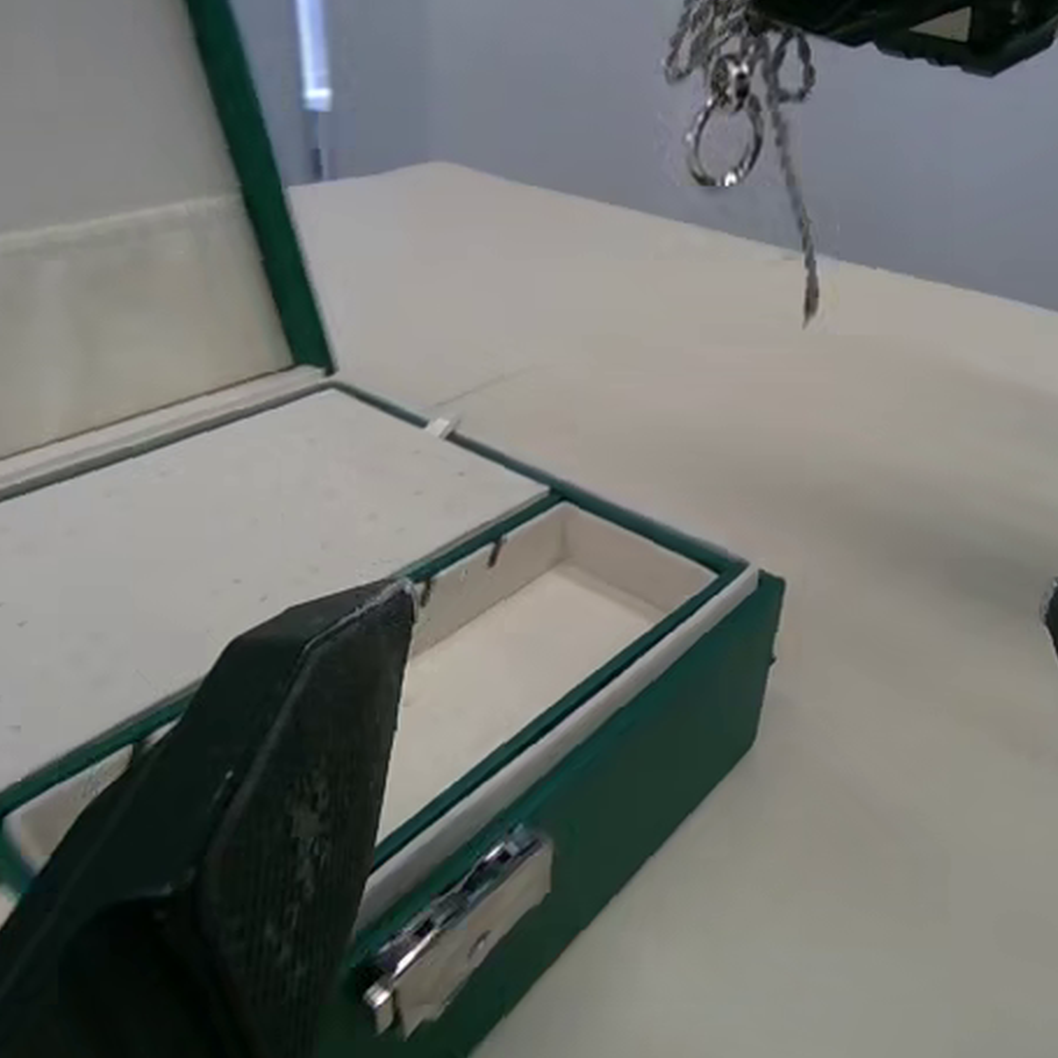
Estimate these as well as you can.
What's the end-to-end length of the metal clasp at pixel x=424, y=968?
3.6 centimetres.

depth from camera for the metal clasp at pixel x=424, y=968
13.6 centimetres.

